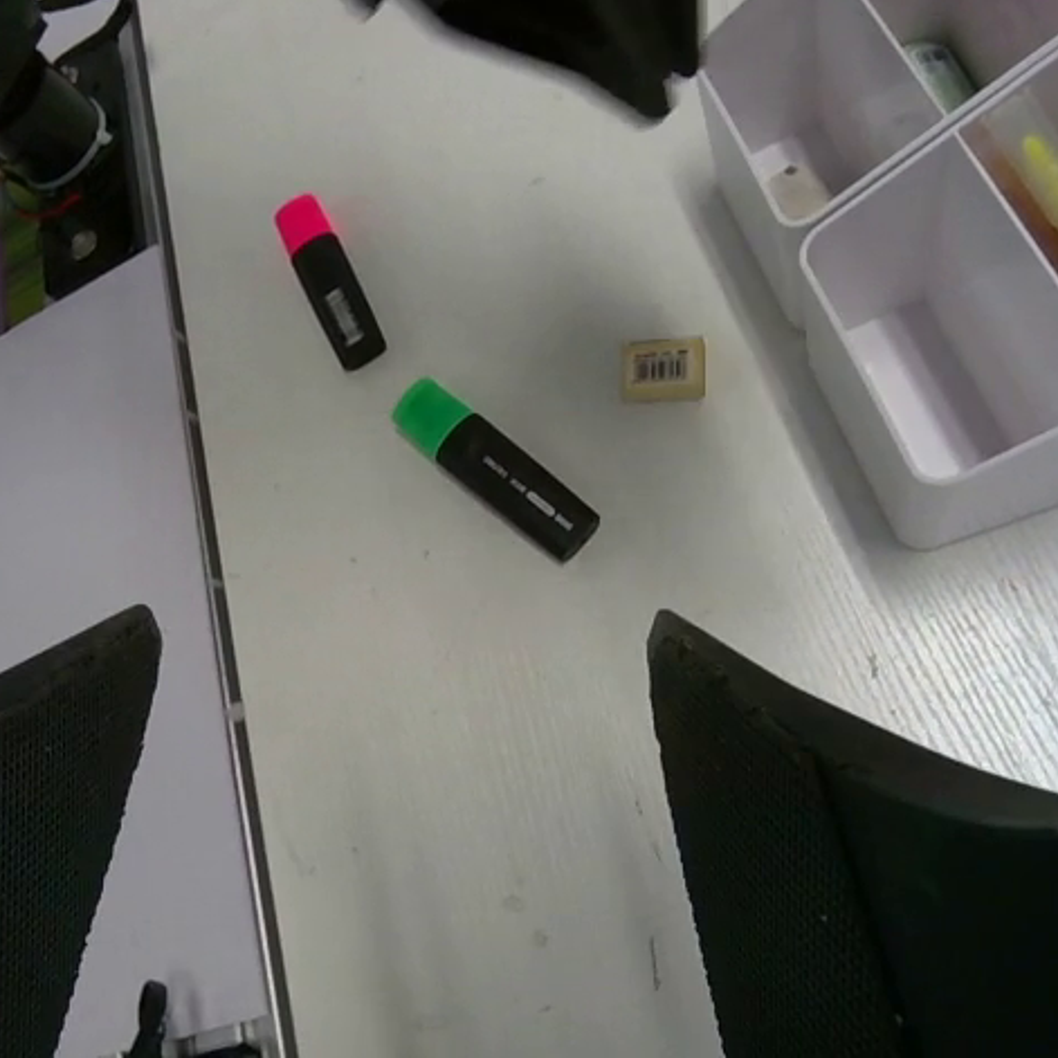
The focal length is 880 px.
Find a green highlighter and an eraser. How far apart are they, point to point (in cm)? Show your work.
Green highlighter: at (495, 466), depth ≈ 36.4 cm
Eraser: at (663, 369), depth ≈ 34.9 cm
Difference across the image ≈ 7.6 cm
Depth difference = 36.4 - 34.9 = 1.5 cm
Distance = √(difference across the image² + depth difference²) = √(7.6² + 1.5²) = 7.7 cm
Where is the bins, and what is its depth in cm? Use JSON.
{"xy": [944, 522], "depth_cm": 27.6}
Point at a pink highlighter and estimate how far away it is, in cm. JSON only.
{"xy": [331, 284], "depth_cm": 42.8}
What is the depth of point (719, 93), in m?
0.339
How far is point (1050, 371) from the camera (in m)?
0.250
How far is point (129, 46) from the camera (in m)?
0.580
